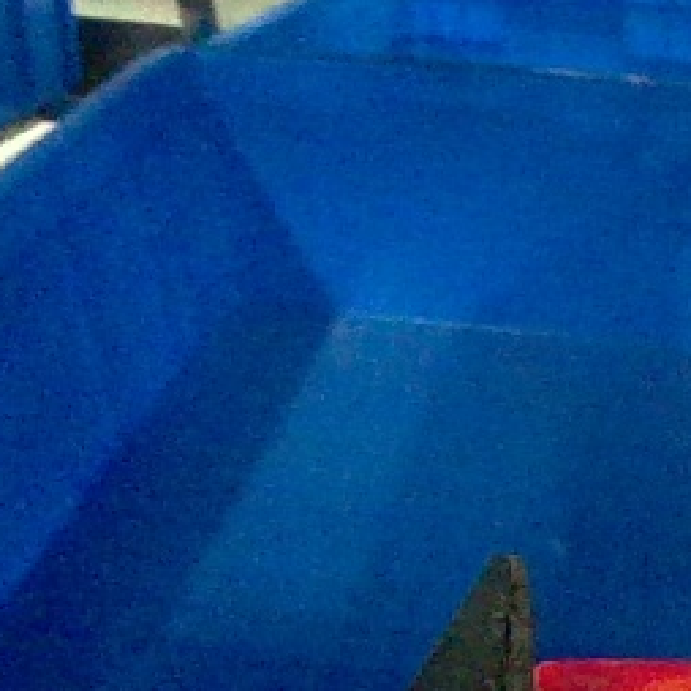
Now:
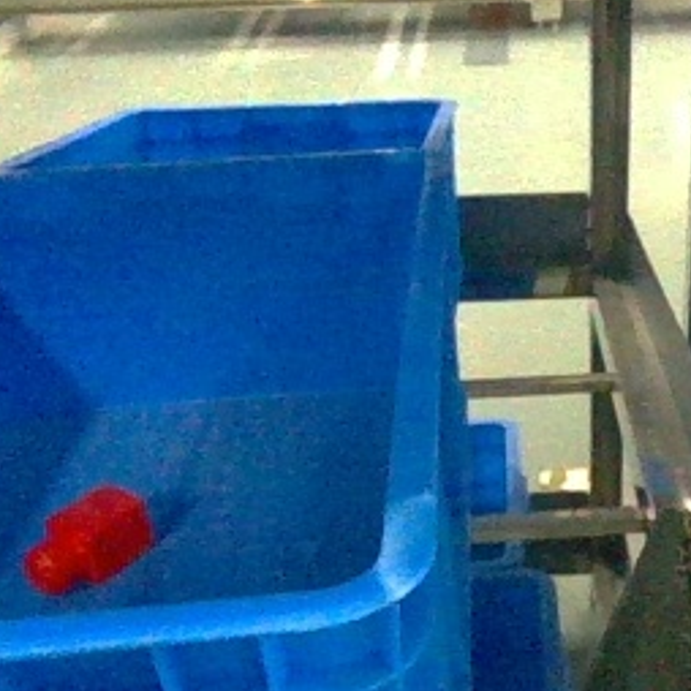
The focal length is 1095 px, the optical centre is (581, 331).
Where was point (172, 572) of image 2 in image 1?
[410, 543]
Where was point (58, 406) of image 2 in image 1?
[301, 302]
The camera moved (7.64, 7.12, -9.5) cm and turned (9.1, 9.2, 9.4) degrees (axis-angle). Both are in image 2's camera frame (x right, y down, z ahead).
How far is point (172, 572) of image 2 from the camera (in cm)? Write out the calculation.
Same point in image 1: (410, 543)
Lens distortion: small
With the camera's turn undone = (410, 543) rotated by (-9.1, -9.2, -9.4) degrees = (267, 785)
Disparity in y = 785 − 572 = 213 px
Pixels from centre = 785 − 331 = 454 px
Depth = (focal length × move down − pixels from centre × move ahead) / disparity = (1095 × 7.12 − 454 × (-9.5)) / 213 = (7796.4 − (-4313)) / 213 = 12109.4 / 213 = 56.9 cm
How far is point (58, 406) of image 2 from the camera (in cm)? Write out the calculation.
Same point in image 1: (301, 302)
Lens distortion: small
With the camera's turn undone = (301, 302) rotated by (-9.1, -9.2, -9.4) degrees = (113, 544)
Disparity in y = 544 − 406 = 138 px
Pixels from centre = 544 − 331 = 213 px
Depth = (focal length × move down − pixels from centre × move ahead) / disparity = (1095 × 7.12 − 213 × (-9.5)) / 138 = (7796.4 − (-2023.5)) / 138 = 9819.9 / 138 = 71.2 cm
